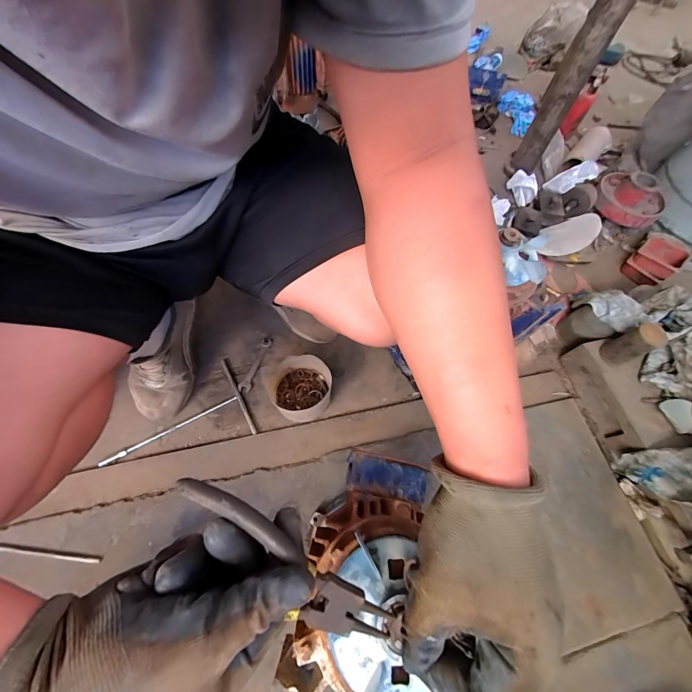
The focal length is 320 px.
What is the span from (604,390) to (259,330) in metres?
0.783

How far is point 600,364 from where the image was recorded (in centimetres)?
71.0

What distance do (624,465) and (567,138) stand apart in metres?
1.250

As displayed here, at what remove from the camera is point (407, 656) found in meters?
0.213

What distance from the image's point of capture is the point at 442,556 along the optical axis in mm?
195

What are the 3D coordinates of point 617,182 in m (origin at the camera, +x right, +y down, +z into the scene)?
(0.837, -0.506, 0.994)

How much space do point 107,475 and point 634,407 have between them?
3.497ft

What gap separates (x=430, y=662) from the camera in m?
0.205

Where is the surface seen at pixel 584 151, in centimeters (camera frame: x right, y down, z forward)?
(80.8, -66.0, 109.0)

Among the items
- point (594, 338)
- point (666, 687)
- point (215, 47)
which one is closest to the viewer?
point (215, 47)

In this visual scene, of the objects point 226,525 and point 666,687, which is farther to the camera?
point 666,687

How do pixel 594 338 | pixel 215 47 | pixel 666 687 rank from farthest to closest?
pixel 594 338 → pixel 666 687 → pixel 215 47

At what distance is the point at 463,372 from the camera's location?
21.9 centimetres

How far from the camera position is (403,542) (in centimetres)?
28.1

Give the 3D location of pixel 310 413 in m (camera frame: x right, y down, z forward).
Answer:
(-0.071, 0.135, 0.642)

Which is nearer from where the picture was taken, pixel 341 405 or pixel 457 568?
pixel 457 568

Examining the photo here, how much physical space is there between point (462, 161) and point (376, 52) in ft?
0.293

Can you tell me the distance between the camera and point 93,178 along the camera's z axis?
231mm

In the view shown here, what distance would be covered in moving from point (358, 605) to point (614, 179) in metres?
1.336

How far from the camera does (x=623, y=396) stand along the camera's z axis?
66.9cm

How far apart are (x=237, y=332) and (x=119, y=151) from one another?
0.593m

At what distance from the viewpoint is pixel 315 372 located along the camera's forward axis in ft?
2.317
